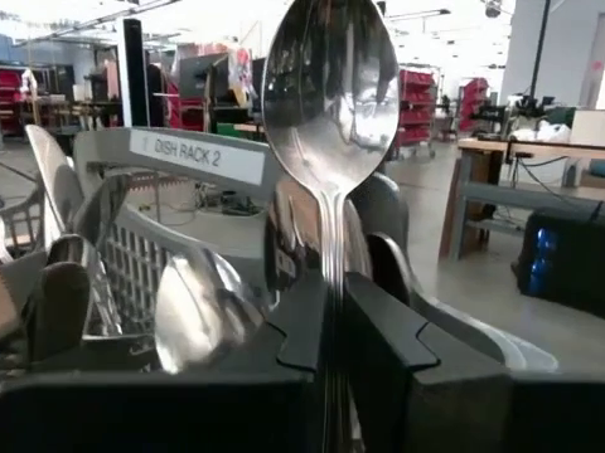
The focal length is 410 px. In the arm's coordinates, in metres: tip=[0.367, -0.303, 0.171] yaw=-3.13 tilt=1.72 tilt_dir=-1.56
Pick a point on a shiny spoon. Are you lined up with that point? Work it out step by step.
Shiny spoon: pixel (330, 76)
Going straight down, the gripper lands at: (327, 293)
Offset right in the image ≈ -0.001 m
Offset up in the image ≈ 0.012 m
Image right, in the arm's axes = (cos(yaw), sin(yaw)) = (cos(-3.13), sin(-3.13)) = (-1.000, -0.012)
Image up, in the arm's axes = (-sin(yaw), cos(yaw)) = (0.012, -1.000)
Move = offset right · image right + offset up · image up = -0.001 · (-1.000, -0.012) + 0.012 · (0.012, -1.000) = (0.001, -0.012) m
Target = tip + move = (0.367, -0.303) + (0.001, -0.012) = (0.368, -0.315) m
Length of the move = √(0.001² + (-0.012)²) = 0.012 m
Lined up (within 0.02 m)? 0.012 < 0.02, so yes
